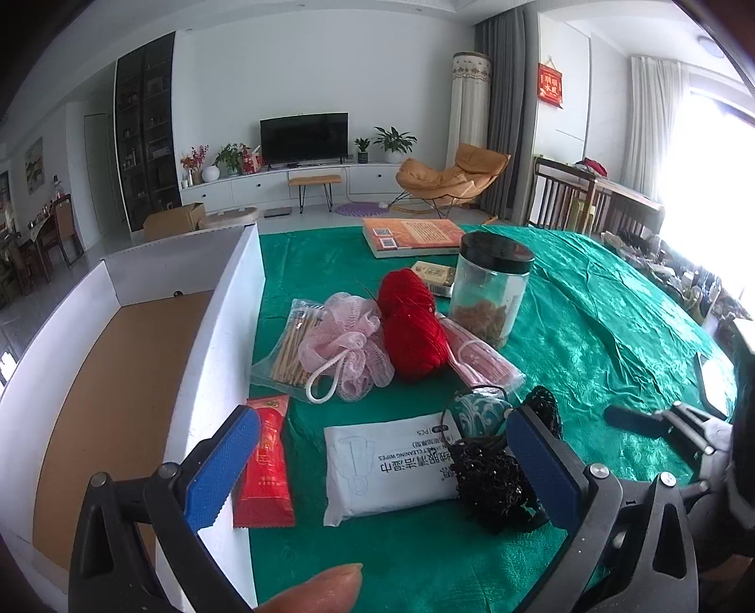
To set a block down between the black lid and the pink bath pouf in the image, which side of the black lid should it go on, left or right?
Left
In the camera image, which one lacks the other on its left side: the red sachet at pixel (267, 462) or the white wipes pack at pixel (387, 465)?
The red sachet
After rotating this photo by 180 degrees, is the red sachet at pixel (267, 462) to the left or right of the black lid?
Right
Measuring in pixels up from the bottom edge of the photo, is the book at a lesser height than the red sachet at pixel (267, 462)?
No
